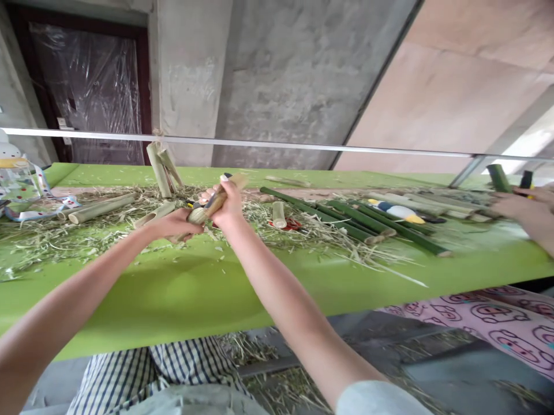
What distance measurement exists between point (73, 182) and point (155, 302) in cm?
81.6

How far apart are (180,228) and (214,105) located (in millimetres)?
1807

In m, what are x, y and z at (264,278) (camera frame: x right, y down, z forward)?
(-0.019, 0.146, 0.303)

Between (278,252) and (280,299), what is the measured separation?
0.466ft

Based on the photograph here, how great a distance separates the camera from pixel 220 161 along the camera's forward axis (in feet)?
7.70

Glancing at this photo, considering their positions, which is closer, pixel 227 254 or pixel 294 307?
pixel 294 307

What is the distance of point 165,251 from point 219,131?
90.87 inches

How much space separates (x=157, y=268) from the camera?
0.27 meters

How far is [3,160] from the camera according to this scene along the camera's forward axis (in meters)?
0.24

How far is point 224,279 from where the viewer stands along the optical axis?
0.997ft

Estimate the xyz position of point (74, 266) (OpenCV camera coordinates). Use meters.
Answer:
(-0.323, 0.136, 0.207)

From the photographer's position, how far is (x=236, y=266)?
338 mm

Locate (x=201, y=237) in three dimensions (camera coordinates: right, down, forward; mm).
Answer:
(-163, 95, 400)

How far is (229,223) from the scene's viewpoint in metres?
0.33

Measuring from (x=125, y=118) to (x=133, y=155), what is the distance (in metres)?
0.47

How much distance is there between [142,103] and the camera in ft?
4.62

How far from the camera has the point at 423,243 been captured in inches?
25.56

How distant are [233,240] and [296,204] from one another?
47.5 cm

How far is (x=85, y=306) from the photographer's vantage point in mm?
155
